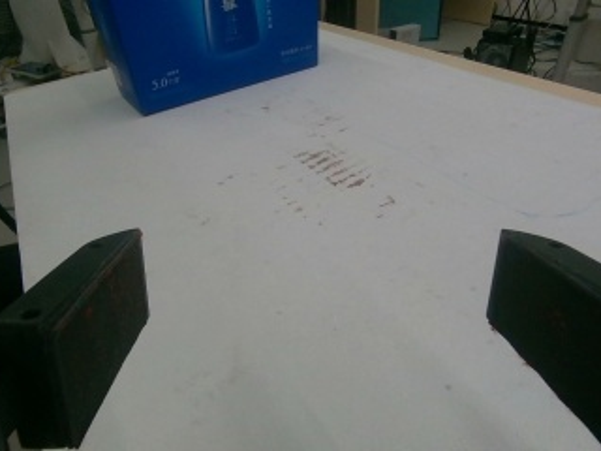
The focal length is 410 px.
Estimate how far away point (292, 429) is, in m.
0.21
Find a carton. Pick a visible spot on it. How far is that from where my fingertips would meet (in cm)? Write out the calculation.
Where the fingertips would meet: at (311, 256), depth: about 11.2 cm
Carton: at (211, 47), depth: about 54.2 cm
Ahead = object depth - fingertip depth = 54.2 - 11.2 = 43.0 cm
Right of the fingertips: about -9.8 cm
Down from the fingertips: about -24.6 cm
Total distance = sqrt(ahead^2 + right^2 + down^2) = sqrt(43.0^2 + (-9.8)^2 + (-24.6)^2) = 50.5 cm
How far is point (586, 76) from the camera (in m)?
1.97
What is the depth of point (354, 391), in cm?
22.0
